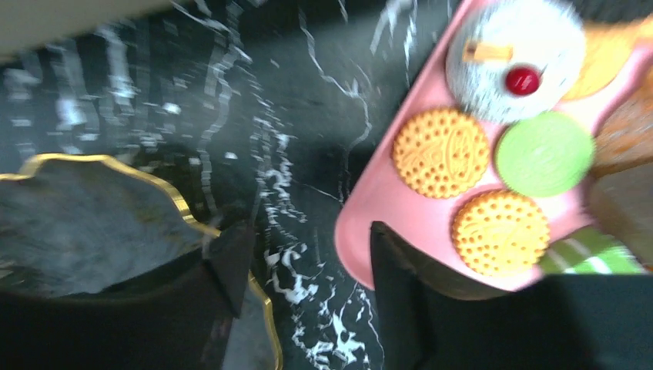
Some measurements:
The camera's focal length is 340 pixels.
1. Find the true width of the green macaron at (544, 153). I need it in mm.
~45 millimetres
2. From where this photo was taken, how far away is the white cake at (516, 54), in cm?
~13.1 centimetres
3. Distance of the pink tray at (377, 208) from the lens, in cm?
~19.7 centimetres
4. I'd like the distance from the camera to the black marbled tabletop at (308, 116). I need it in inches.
~7.7 inches
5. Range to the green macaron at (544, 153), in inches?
~6.5 inches
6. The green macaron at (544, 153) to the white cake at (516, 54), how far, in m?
~0.060 metres
